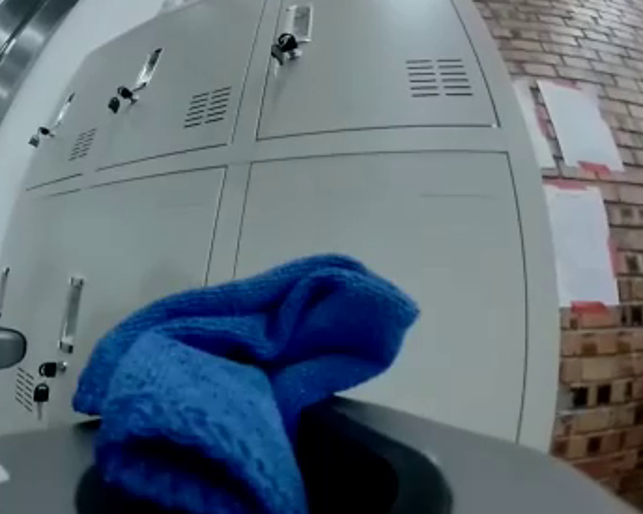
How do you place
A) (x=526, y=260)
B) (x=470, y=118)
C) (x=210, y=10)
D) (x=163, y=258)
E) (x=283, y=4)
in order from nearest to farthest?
(x=526, y=260) < (x=470, y=118) < (x=163, y=258) < (x=283, y=4) < (x=210, y=10)

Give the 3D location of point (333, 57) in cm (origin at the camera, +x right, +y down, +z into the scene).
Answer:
(2.3, -25.3, 31.6)

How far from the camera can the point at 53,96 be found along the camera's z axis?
485 millimetres

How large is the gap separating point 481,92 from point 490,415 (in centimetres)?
30.7

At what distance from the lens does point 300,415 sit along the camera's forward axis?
0.09m

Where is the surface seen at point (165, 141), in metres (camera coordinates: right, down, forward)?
(-0.213, -0.163, 0.335)

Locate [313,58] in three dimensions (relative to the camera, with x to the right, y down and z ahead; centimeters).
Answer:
(-0.3, -25.7, 32.2)

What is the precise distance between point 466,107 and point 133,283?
1.370 feet

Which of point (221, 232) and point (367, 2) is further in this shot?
point (367, 2)

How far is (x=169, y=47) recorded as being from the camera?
0.41 m

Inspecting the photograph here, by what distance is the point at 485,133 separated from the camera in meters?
0.25

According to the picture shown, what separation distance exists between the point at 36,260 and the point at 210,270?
38.4cm

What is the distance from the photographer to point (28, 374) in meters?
0.29

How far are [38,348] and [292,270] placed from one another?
0.48 meters

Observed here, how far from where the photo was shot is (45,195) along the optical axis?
0.38 metres

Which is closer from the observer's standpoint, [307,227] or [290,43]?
[307,227]

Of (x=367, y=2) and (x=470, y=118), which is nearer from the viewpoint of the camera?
(x=470, y=118)

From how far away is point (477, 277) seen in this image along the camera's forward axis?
0.23 meters

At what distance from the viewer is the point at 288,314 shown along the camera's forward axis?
0.09 meters

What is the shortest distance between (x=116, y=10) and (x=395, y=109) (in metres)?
1.05

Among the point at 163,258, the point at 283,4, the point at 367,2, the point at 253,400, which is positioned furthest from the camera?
the point at 283,4

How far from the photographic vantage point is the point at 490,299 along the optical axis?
21.8 centimetres

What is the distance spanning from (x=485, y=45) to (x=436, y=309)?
12.66 inches
